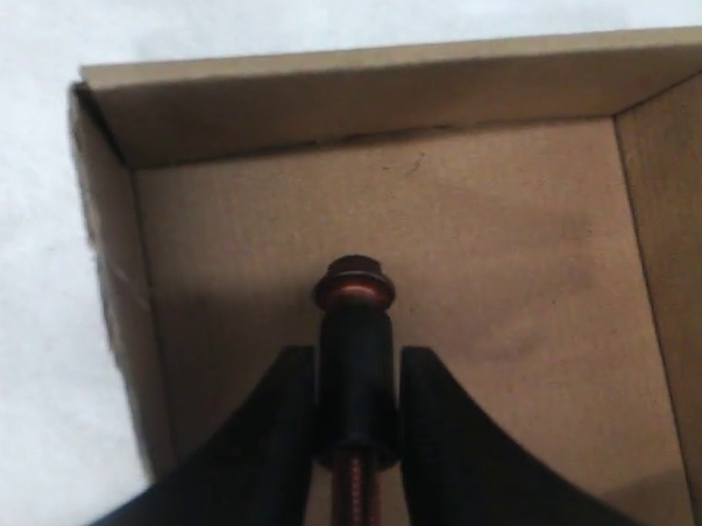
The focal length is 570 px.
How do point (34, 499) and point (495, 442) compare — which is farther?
point (34, 499)

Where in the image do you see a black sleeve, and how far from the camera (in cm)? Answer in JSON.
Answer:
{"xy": [355, 383], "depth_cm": 10.8}

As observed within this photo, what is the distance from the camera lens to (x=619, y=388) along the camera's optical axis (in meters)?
0.188

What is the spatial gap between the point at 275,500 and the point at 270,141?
111 millimetres

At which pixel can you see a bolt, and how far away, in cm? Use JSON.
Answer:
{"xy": [353, 285], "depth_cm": 12.0}

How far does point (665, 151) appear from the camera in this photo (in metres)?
0.177

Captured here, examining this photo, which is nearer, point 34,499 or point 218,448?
point 218,448

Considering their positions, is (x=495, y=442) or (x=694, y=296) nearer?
(x=495, y=442)

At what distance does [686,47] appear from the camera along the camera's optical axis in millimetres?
143

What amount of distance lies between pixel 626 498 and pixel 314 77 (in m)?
0.159

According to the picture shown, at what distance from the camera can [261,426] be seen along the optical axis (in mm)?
85

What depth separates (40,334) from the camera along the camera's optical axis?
0.144 meters

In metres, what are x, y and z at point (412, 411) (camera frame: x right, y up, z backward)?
(0.011, -0.025, -0.100)

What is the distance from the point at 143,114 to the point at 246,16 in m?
0.058

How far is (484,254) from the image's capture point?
0.181 metres

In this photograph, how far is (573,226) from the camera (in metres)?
0.190

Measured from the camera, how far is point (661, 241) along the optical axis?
0.185 metres

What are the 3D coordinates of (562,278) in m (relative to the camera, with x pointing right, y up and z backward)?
(0.069, -0.005, -0.187)

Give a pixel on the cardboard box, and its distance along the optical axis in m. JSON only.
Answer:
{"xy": [330, 92], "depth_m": 0.134}

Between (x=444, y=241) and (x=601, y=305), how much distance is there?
2.28 inches
